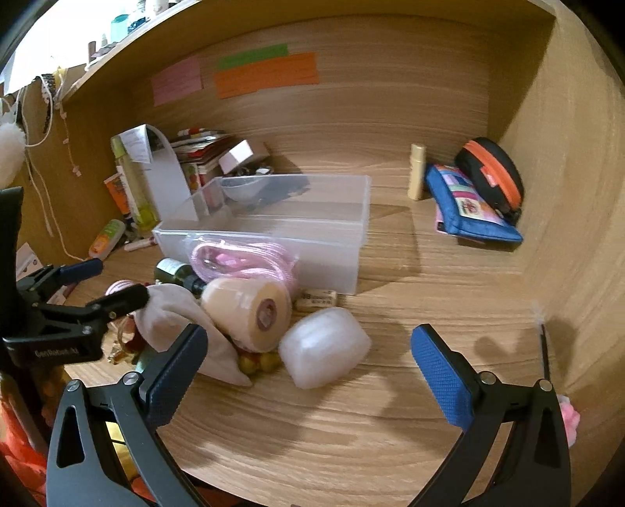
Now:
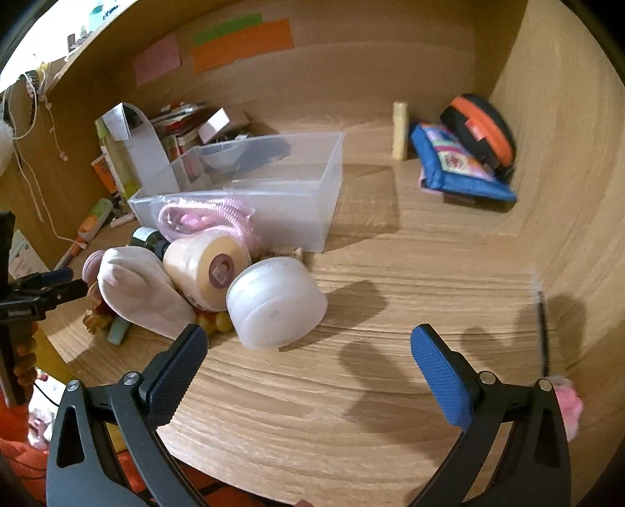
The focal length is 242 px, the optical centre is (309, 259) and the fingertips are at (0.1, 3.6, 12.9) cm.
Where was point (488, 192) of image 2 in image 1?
[499, 236]
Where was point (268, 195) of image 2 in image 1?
[310, 243]
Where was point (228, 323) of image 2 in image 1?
[272, 363]
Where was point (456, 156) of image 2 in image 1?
[471, 202]
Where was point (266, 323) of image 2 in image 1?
[319, 365]
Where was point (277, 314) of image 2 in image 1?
[329, 357]
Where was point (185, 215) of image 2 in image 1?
[221, 255]
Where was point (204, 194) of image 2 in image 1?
[244, 235]
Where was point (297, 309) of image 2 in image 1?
[349, 353]
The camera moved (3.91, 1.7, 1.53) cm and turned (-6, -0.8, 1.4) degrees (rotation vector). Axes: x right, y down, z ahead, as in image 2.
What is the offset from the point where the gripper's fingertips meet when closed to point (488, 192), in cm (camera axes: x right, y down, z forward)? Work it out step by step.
In image 1: (499, 236)
Lens distortion: too large to triangulate
Depth by eye: about 21.8 cm
Right of the camera: about 20.9 cm
Down from the camera: about -7.8 cm
From the fingertips = (right, down, depth) - fingertips = (20.9, -7.8, 21.8) - (0.1, 3.6, 12.9) = (20.8, -11.4, 8.9) cm
Would closing now pinch that exact spot? no
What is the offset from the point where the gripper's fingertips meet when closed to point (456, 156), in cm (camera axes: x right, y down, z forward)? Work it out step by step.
In image 1: (471, 202)
Lens distortion: too large to triangulate
Depth by eye: about 23.6 cm
Right of the camera: about 18.0 cm
Down from the camera: about -12.5 cm
From the fingertips = (right, down, depth) - fingertips = (18.0, -12.5, 23.6) - (0.1, 3.6, 12.9) = (17.9, -16.1, 10.7) cm
Would closing now pinch that exact spot? no
